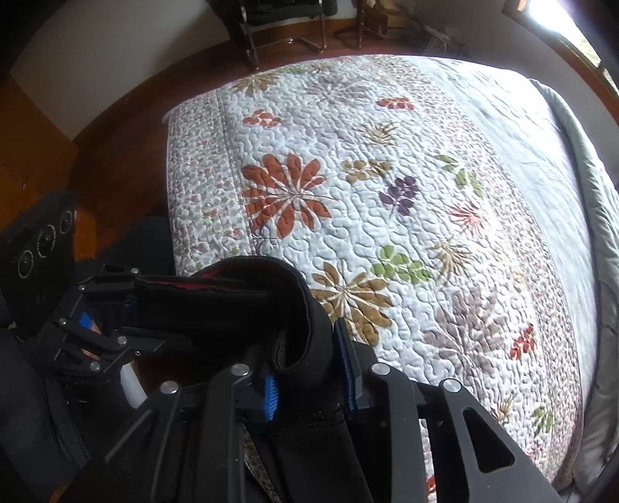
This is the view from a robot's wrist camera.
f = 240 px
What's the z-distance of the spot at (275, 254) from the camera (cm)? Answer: around 37.1 centimeters
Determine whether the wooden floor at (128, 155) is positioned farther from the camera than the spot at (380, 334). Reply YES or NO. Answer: YES
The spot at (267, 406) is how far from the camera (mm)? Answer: around 67 millimeters
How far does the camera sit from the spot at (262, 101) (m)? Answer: around 0.464 meters
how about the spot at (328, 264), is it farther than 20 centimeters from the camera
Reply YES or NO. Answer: YES
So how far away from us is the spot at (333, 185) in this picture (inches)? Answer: around 15.5 inches
